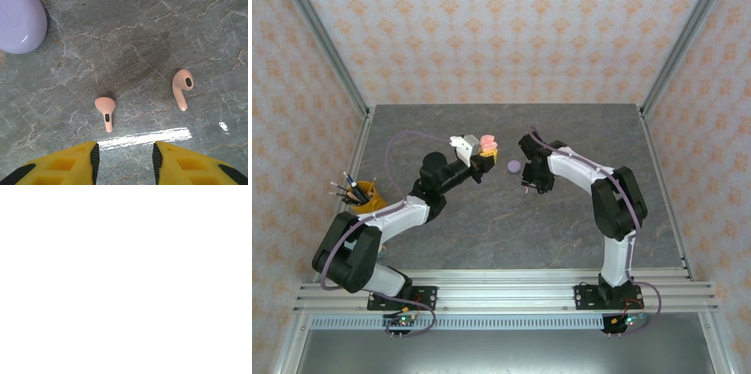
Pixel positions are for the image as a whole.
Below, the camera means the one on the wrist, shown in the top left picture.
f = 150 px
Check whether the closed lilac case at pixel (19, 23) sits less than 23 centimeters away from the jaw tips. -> Yes.
